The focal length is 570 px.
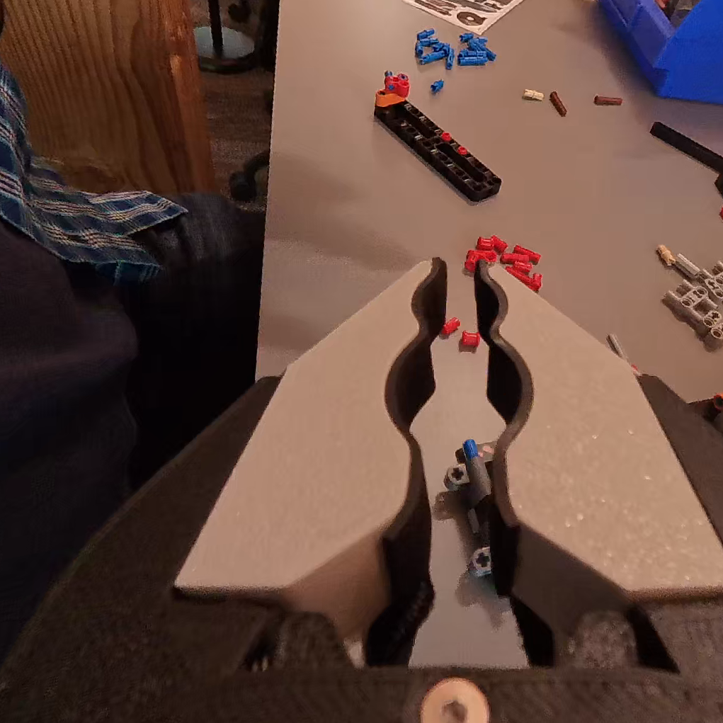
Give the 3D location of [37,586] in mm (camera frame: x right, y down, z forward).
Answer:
(-109, 77, 230)

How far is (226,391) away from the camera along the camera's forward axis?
39.5 cm

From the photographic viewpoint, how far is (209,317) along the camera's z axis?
1.321 ft

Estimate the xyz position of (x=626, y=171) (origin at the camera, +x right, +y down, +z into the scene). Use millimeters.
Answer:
(187, -135, 365)

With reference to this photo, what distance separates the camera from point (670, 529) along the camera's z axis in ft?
0.216

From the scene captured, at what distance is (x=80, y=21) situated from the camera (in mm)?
615

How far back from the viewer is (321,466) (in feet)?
0.266

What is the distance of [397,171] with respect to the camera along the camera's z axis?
34.3 centimetres

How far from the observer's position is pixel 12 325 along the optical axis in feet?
0.766

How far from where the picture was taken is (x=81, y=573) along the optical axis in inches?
2.89

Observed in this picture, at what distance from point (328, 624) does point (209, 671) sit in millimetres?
12

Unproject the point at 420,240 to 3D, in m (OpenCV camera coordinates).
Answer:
(0.036, -0.068, 0.311)

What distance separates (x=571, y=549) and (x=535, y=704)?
2.0 cm

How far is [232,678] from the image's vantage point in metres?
0.057
